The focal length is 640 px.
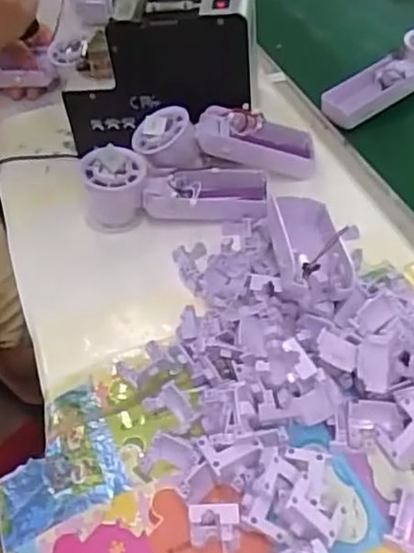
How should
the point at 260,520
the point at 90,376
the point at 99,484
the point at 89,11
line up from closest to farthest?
the point at 260,520 → the point at 99,484 → the point at 90,376 → the point at 89,11

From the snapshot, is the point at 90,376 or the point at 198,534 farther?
the point at 90,376

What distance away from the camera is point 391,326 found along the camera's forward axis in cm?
42.4

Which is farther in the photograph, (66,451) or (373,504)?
(66,451)

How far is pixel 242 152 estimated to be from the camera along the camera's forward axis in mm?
579

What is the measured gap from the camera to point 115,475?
412 millimetres

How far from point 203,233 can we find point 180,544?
275 mm

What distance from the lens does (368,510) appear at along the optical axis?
0.39m

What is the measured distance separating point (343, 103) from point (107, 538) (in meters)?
0.50

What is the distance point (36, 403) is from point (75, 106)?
2.028 feet

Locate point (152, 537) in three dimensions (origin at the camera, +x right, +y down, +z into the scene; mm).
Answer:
(-33, 156, 381)

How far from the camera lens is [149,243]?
1.821 feet

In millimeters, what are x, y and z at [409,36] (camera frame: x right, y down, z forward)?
(220, -261, 702)

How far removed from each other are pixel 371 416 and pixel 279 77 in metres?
0.47

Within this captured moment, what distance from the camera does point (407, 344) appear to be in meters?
0.42

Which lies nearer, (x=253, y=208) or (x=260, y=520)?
(x=260, y=520)

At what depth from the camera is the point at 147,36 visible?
1.850 feet

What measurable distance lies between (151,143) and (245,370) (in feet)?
0.80

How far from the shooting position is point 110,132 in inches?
25.26

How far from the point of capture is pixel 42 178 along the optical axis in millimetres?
667

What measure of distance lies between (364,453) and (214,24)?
14.66 inches

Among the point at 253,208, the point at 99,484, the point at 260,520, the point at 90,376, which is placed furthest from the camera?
the point at 253,208

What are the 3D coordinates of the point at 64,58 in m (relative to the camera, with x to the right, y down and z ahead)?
(-0.168, -0.256, 0.741)
